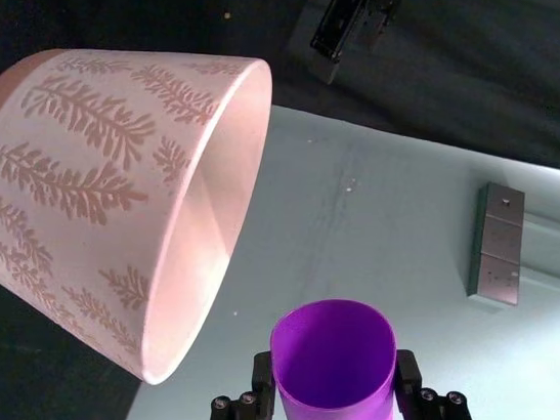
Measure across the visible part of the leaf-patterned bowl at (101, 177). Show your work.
Actual size ≈ 10.2 cm
Edges: (113, 361), (127, 52)
Size in pixels = √((127 − 113)² + (361 − 52)²) = 309 px
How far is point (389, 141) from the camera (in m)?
0.938
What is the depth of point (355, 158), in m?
0.910
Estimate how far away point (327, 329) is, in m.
0.170
